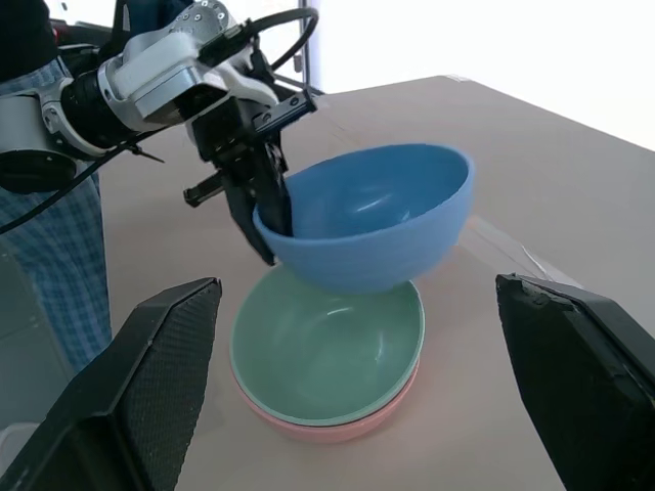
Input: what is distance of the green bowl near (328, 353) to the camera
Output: 31.0cm
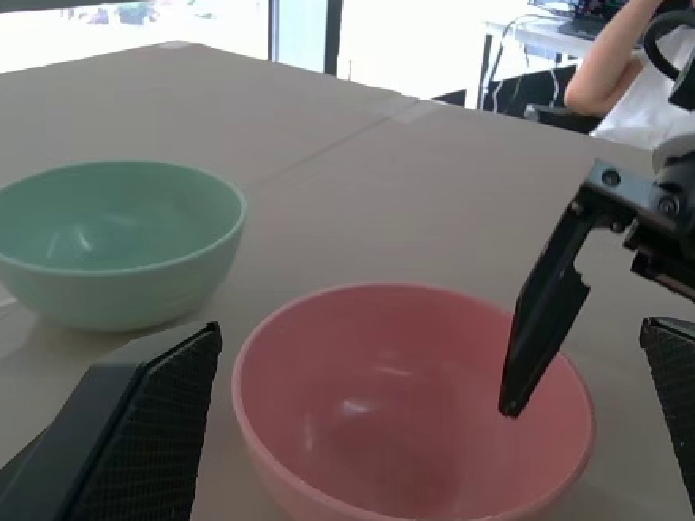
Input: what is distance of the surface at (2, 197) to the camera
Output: 35.1cm
